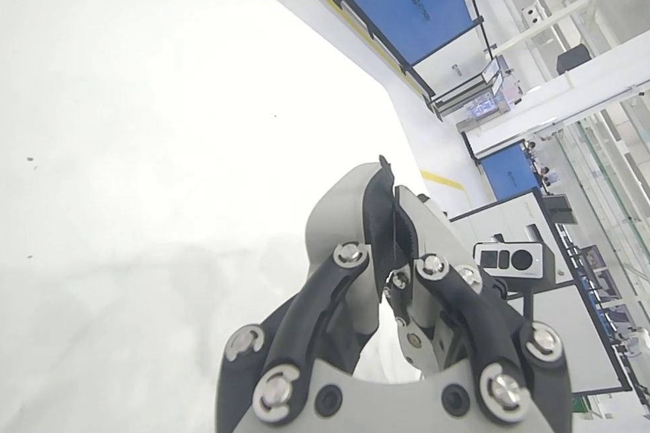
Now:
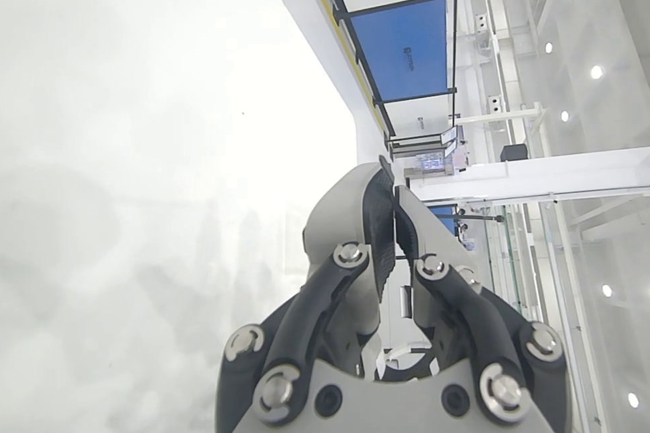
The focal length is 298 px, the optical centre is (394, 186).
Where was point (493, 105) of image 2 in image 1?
[530, 17]
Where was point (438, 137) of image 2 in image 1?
[480, 77]
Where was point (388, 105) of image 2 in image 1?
[417, 67]
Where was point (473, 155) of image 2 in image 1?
[525, 81]
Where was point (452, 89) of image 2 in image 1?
[477, 20]
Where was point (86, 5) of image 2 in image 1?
[95, 62]
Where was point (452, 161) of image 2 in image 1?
[504, 96]
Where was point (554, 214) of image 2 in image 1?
[645, 109]
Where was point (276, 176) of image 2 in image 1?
[328, 165]
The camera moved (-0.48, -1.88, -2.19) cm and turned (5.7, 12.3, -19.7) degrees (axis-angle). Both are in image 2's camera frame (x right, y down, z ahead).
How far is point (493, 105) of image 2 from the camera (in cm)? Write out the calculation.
In image 1: (530, 17)
Lens distortion: small
Without the rotation = (530, 17) rotated by (-5.7, -12.3, 19.7) degrees = (493, 104)
Shift in y = 104 − 105 = -1 px, too small to triangulate
Depth by eye ≈ 568.1 cm
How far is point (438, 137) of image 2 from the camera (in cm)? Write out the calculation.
In image 1: (480, 77)
Lens distortion: small
Without the rotation = (480, 77) rotated by (-5.7, -12.3, 19.7) degrees = (438, 135)
Shift in y = 135 − 137 = -2 px, too small to triangulate
Depth by eye ≈ 388.9 cm
